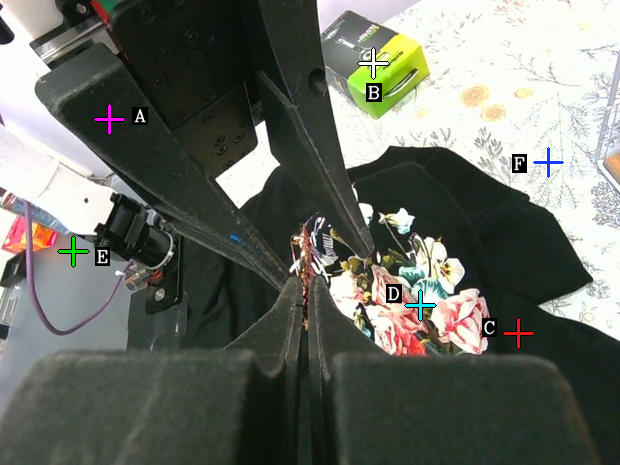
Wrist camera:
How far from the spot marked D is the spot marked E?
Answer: 77.0 cm.
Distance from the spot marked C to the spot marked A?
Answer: 34.6 cm.
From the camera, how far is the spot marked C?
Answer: 32.8 cm.
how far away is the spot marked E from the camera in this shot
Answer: 80.1 cm.
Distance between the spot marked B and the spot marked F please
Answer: 25.7 cm.
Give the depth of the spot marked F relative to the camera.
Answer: 39.1 cm.
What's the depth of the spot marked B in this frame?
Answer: 51.3 cm.
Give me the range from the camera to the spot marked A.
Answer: 10.1 cm.
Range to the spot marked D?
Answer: 31.3 cm.
